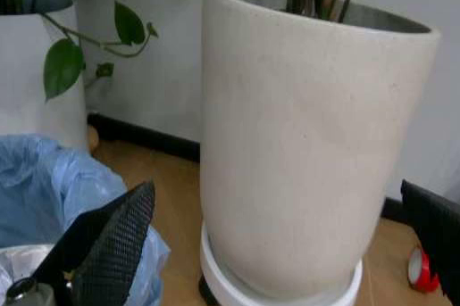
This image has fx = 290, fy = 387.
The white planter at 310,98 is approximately thirteen inches in width.
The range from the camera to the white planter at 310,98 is fifteen inches.
